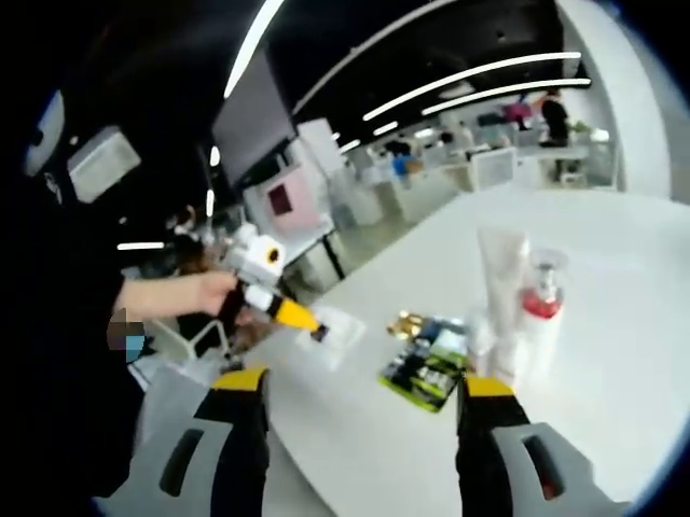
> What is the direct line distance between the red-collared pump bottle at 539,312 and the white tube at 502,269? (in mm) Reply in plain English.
The actual distance between the red-collared pump bottle at 539,312 and the white tube at 502,269 is close to 57 mm.
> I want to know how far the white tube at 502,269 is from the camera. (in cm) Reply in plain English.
The camera is separated from the white tube at 502,269 by 19.1 cm.
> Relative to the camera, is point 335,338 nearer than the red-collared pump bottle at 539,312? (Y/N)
N
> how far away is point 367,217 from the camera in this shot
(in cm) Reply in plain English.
Point 367,217 is at a depth of 375.4 cm.
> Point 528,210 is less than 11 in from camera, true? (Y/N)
N
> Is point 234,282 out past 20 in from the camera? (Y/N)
N
